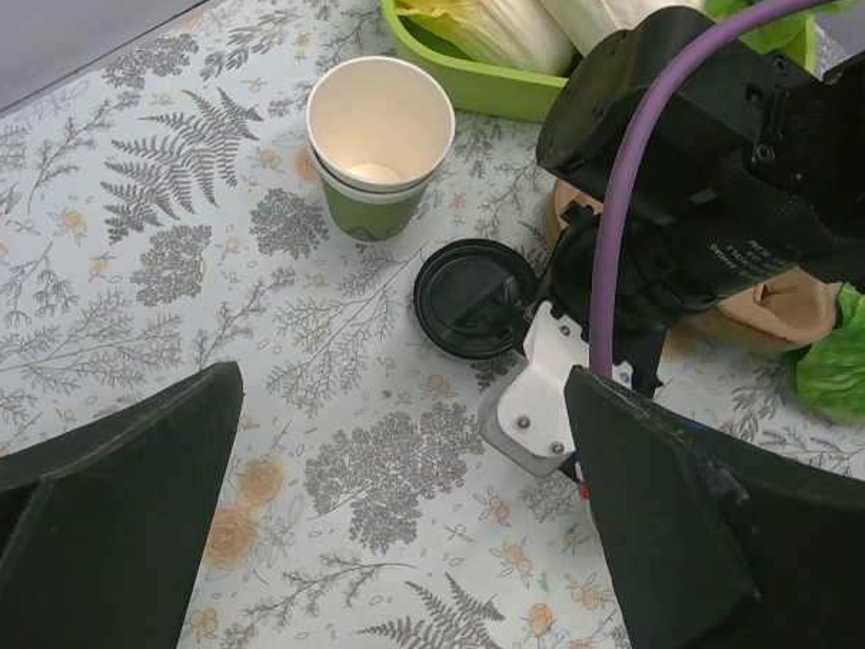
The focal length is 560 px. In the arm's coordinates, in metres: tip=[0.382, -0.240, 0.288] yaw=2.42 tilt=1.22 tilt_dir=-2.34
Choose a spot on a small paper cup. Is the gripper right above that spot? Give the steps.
Small paper cup: pixel (381, 119)
Where the gripper would land: (361, 459)
Error right in the picture ≈ 0.003 m
Error up in the picture ≈ 0.218 m
Picture right, in the arm's axes = (cos(yaw), sin(yaw)) = (cos(2.42), sin(2.42)) = (-0.751, 0.661)
Picture up, in the arm's axes = (-sin(yaw), cos(yaw)) = (-0.661, -0.751)
Move = error right · picture right + error up · picture up = 0.003 · (-0.751, 0.661) + 0.218 · (-0.661, -0.751) = (-0.146, -0.162) m
Goal = tip + move = (0.382, -0.240) + (-0.146, -0.162) = (0.236, -0.402) m
Distance to move = √((-0.146)² + (-0.162)²) = 0.218 m
Lined up (within 0.02 m)? 0.218 ≥ 0.02, so no
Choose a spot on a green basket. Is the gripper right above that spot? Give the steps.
Green basket: pixel (479, 87)
Where the gripper would land: (361, 459)
Error right in the picture ≈ 0.080 m
Error up in the picture ≈ 0.273 m
Picture right, in the arm's axes = (cos(yaw), sin(yaw)) = (cos(2.42), sin(2.42)) = (-0.751, 0.661)
Picture up, in the arm's axes = (-sin(yaw), cos(yaw)) = (-0.661, -0.751)
Move = error right · picture right + error up · picture up = 0.080 · (-0.751, 0.661) + 0.273 · (-0.661, -0.751) = (-0.241, -0.152) m
Goal = tip + move = (0.382, -0.240) + (-0.241, -0.152) = (0.141, -0.392) m
Distance to move = √((-0.241)² + (-0.152)²) = 0.285 m
Lined up (within 0.02 m)? 0.285 ≥ 0.02, so no
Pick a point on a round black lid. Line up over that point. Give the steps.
Round black lid: pixel (475, 285)
Where the gripper would land: (361, 459)
Error right in the picture ≈ 0.083 m
Error up in the picture ≈ 0.129 m
Picture right, in the arm's axes = (cos(yaw), sin(yaw)) = (cos(2.42), sin(2.42)) = (-0.751, 0.661)
Picture up, in the arm's axes = (-sin(yaw), cos(yaw)) = (-0.661, -0.751)
Move = error right · picture right + error up · picture up = 0.083 · (-0.751, 0.661) + 0.129 · (-0.661, -0.751) = (-0.148, -0.042) m
Goal = tip + move = (0.382, -0.240) + (-0.148, -0.042) = (0.234, -0.282) m
Distance to move = √((-0.148)² + (-0.042)²) = 0.154 m
Lined up already (within 0.02 m)? 0.154 ≥ 0.02, so no
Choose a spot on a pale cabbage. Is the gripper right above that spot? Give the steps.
Pale cabbage: pixel (472, 5)
Where the gripper would land: (361, 459)
Error right in the picture ≈ 0.071 m
Error up in the picture ≈ 0.329 m
Picture right, in the arm's axes = (cos(yaw), sin(yaw)) = (cos(2.42), sin(2.42)) = (-0.751, 0.661)
Picture up, in the arm's axes = (-sin(yaw), cos(yaw)) = (-0.661, -0.751)
Move = error right · picture right + error up · picture up = 0.071 · (-0.751, 0.661) + 0.329 · (-0.661, -0.751) = (-0.271, -0.200) m
Goal = tip + move = (0.382, -0.240) + (-0.271, -0.200) = (0.111, -0.440) m
Distance to move = √((-0.271)² + (-0.200)²) = 0.337 m
Lined up (within 0.02 m)? 0.337 ≥ 0.02, so no
